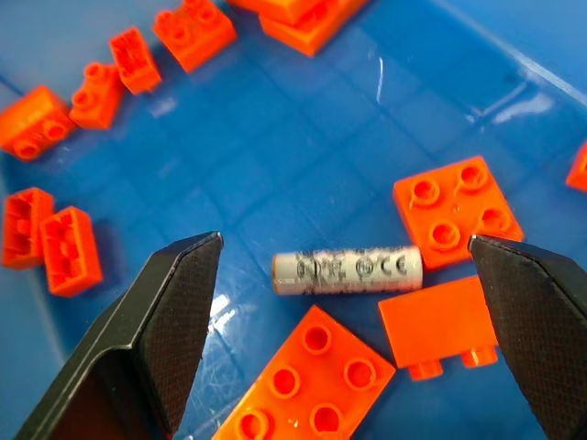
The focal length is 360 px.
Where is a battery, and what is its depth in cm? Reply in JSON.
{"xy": [378, 269], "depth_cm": 11.4}
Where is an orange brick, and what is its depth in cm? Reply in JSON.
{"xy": [323, 380], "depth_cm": 10.8}
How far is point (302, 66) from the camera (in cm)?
16.5
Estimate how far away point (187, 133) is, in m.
0.162
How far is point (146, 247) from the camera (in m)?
0.145
